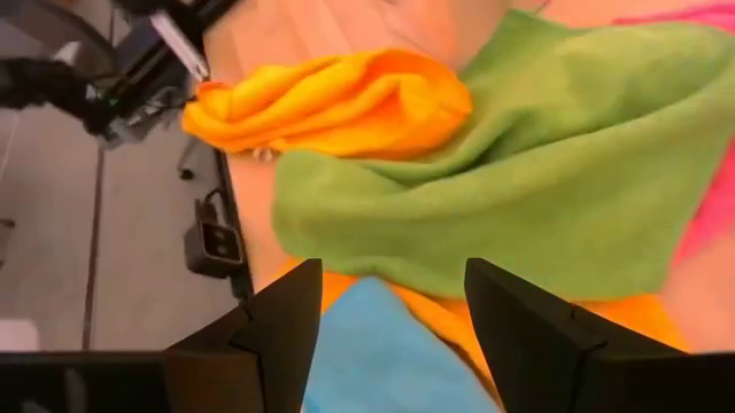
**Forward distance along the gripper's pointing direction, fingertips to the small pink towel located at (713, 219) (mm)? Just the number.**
86

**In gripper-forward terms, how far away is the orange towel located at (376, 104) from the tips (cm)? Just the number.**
25.2

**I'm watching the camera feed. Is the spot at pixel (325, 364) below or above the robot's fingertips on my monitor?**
Below.

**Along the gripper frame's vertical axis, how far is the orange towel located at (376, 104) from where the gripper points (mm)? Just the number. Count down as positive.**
-25

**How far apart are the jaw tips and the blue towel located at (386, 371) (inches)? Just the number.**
6.0

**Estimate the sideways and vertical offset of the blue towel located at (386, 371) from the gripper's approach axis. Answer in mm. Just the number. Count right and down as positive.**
4, 123

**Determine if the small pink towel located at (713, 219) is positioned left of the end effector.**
No.

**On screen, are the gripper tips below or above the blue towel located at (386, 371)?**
Above.

